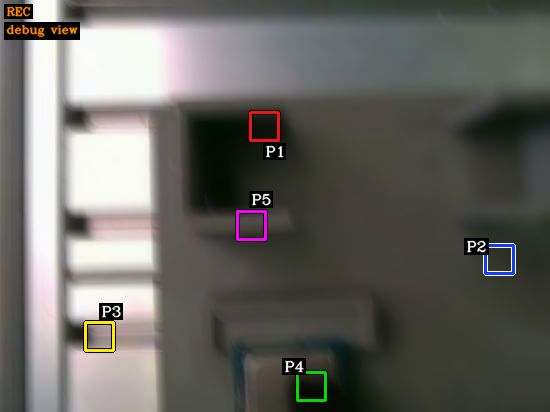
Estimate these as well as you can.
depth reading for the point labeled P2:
7 in
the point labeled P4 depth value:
6 in
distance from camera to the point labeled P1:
7 in
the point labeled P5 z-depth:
6 in
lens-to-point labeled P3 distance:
7 in
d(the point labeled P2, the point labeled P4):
3 in
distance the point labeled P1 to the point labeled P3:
4 in
